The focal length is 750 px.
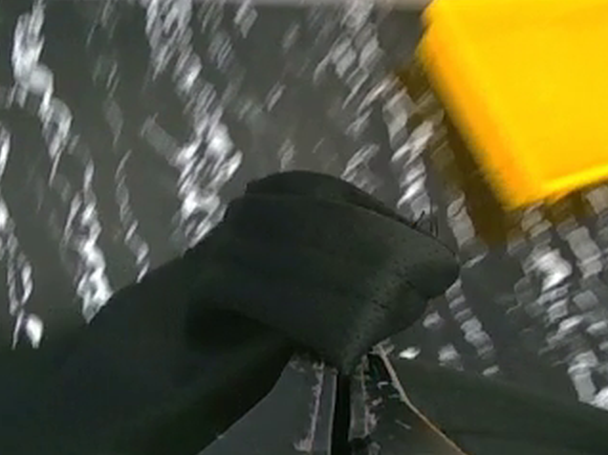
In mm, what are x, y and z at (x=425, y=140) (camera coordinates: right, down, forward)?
(129, -91, 784)

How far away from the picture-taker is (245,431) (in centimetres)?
9.5

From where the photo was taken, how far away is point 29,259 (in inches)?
23.38

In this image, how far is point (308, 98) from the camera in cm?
76.1

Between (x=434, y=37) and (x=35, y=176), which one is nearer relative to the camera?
(x=35, y=176)

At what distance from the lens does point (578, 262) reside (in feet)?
2.536

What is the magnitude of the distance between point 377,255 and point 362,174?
0.600 m

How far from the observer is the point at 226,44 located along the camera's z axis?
0.759m

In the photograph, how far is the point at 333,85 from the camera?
2.558 ft

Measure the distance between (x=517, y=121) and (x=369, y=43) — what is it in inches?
7.40

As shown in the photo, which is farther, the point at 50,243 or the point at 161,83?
the point at 161,83

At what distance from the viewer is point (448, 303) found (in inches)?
27.44

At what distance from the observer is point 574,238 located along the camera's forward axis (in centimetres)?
78.8

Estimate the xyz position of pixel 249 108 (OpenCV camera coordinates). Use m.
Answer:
(-0.051, -0.115, 0.731)

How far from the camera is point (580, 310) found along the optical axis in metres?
0.742

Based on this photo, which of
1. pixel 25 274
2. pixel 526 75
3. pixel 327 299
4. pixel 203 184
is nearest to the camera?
pixel 327 299

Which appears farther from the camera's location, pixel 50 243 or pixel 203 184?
pixel 203 184

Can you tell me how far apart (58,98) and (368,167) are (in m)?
0.292

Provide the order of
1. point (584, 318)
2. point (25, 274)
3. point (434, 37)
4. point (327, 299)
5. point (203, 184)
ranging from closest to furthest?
point (327, 299)
point (25, 274)
point (203, 184)
point (584, 318)
point (434, 37)

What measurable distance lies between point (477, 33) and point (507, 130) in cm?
17.9

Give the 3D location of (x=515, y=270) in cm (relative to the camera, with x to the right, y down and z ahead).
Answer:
(21.4, 4.4, 74.0)

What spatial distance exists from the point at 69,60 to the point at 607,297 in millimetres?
579

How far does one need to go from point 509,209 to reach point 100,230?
413 mm
